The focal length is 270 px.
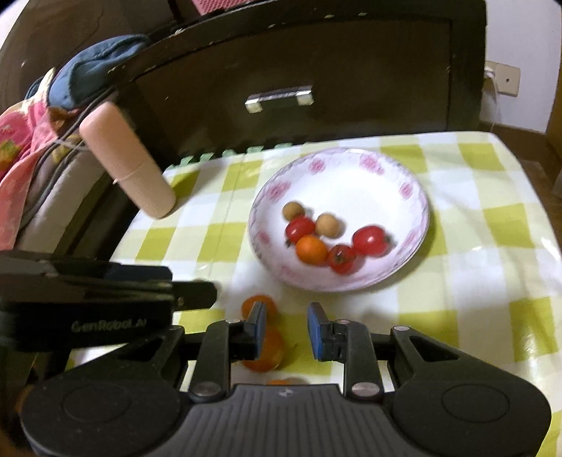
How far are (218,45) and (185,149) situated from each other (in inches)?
8.34

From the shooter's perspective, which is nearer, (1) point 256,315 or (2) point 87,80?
(1) point 256,315

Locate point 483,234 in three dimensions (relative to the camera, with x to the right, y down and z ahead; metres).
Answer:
(0.208, 0.003, 0.222)

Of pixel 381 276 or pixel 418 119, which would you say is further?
pixel 418 119

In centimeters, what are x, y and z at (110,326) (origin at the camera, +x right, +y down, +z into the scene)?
(-7.0, 3.9, 9.0)

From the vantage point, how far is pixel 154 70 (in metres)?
0.33

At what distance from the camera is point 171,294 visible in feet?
0.46

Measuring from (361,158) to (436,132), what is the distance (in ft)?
0.43

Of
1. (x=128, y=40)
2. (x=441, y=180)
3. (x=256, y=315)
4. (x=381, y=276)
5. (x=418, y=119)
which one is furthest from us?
(x=128, y=40)

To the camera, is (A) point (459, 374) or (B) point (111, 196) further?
(B) point (111, 196)

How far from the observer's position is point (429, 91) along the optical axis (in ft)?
0.90

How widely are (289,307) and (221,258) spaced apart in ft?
0.34

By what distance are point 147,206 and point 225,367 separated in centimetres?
35.4

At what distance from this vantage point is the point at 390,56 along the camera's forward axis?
0.26 metres

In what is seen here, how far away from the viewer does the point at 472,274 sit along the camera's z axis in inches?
8.12

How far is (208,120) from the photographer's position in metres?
0.40

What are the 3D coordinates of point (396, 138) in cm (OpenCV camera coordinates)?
(15.7, -12.6, 33.6)

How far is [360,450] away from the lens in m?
0.04

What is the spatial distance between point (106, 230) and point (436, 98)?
0.52m

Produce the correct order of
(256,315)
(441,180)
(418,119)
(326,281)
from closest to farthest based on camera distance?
1. (256,315)
2. (326,281)
3. (441,180)
4. (418,119)

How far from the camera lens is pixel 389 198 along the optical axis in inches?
10.93

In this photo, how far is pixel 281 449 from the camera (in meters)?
0.04

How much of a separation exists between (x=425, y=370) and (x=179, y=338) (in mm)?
76
